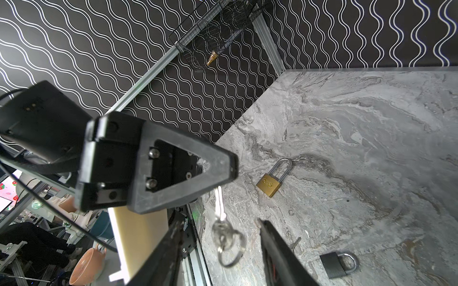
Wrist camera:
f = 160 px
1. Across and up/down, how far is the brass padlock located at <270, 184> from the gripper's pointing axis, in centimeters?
14.0 to the right; 21.4 down
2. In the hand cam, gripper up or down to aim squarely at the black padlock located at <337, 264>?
down
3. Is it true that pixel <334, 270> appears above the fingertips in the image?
no
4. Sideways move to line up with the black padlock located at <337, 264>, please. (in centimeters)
19.8 to the right
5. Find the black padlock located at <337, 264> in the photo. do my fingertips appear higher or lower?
higher
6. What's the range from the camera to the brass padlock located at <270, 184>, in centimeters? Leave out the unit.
43.8
